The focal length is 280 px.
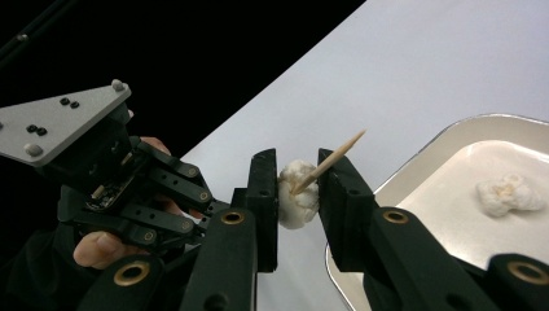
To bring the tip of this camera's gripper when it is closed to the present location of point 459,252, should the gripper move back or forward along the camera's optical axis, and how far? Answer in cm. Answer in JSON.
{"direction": "forward", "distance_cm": 3.8}

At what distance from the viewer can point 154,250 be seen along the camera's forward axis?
18.0 centimetres

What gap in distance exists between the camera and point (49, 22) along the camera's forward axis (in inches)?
32.97

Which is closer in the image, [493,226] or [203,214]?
[493,226]

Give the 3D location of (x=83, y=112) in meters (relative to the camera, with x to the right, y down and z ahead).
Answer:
(-0.105, -0.024, 0.154)

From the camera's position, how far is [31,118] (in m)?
0.150

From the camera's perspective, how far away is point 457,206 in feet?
0.548

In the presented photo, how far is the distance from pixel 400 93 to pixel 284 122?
0.146 meters

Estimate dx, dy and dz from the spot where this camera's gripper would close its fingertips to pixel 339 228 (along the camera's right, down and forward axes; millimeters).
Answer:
(10, 14, -34)

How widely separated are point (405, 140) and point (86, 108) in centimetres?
22.3

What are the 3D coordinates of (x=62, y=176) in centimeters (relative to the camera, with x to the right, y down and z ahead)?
(-12.1, 1.2, 16.0)

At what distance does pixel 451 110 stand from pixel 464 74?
44 millimetres

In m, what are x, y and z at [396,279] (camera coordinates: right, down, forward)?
(0.024, 0.024, 0.055)

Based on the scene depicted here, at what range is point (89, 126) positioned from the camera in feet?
0.506

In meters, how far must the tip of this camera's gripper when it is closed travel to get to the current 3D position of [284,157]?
0.199

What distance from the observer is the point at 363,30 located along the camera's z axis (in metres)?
0.417

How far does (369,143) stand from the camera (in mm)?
249

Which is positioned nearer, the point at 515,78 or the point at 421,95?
the point at 515,78

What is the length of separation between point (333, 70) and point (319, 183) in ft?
1.047

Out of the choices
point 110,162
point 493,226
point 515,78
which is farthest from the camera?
point 515,78

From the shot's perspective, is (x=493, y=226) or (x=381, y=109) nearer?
(x=493, y=226)

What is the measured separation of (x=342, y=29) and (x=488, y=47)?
0.869ft

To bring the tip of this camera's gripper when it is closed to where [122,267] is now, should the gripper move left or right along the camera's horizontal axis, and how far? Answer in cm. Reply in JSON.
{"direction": "left", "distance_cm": 4.0}

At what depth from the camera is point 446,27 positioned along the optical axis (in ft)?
0.975

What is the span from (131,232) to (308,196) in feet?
0.458

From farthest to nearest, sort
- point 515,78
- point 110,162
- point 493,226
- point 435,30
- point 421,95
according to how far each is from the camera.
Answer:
point 435,30 → point 421,95 → point 515,78 → point 110,162 → point 493,226

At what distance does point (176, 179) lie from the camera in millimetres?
208
